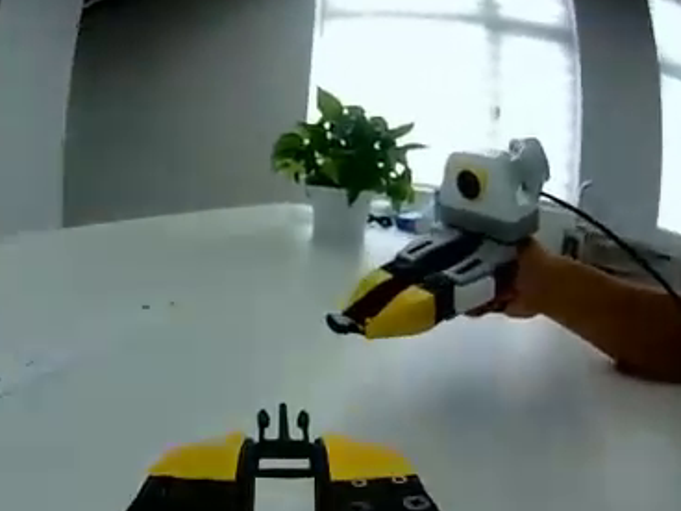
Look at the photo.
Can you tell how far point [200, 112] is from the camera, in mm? roughly 2497 mm
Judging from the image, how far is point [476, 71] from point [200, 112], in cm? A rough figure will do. roughly 187 cm
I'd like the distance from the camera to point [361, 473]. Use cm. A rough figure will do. roughly 9 cm
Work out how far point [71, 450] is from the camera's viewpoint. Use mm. roughly 157 mm
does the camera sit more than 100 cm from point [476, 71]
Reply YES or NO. YES
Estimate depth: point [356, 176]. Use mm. roughly 883 mm
